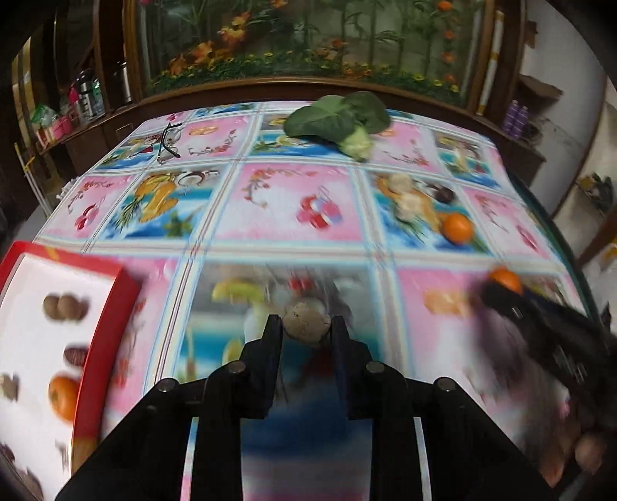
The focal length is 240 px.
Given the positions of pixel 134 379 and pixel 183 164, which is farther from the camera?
pixel 183 164

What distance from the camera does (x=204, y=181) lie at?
22.9 cm

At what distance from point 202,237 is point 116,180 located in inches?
8.46

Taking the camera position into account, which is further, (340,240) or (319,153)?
(319,153)

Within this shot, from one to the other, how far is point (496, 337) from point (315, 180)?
21.9cm

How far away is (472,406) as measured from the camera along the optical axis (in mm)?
46

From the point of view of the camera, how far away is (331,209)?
204 mm

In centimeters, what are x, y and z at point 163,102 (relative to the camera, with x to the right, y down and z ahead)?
(-69.4, -77.2, 81.1)

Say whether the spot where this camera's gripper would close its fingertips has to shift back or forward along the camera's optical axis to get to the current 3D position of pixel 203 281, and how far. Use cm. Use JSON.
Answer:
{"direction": "forward", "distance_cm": 2.2}

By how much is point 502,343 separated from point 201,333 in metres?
0.213

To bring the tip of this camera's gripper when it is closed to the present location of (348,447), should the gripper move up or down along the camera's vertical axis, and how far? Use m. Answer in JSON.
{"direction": "down", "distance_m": 0.061}

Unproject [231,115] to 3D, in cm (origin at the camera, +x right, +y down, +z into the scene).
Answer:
(-12.4, -24.2, 32.9)

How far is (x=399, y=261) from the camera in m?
0.171

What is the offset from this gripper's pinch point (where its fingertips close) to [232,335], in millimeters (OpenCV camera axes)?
(-43, 9, 0)

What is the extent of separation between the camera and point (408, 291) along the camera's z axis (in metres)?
0.154

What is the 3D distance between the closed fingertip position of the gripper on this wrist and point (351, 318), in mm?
30

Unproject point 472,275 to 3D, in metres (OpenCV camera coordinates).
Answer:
(0.141, 0.012, 0.165)

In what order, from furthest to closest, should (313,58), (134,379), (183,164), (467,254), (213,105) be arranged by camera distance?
1. (213,105)
2. (313,58)
3. (183,164)
4. (467,254)
5. (134,379)

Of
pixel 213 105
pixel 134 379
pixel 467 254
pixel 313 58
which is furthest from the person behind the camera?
pixel 213 105

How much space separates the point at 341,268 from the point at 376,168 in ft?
0.527

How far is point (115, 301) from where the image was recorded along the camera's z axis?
0.114m

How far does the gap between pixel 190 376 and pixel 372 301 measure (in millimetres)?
121

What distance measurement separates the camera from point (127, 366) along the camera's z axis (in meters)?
0.109

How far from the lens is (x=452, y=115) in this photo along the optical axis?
0.837m

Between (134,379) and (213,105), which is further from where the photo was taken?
(213,105)

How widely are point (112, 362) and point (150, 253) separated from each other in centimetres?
9.4

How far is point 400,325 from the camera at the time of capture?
0.453 ft
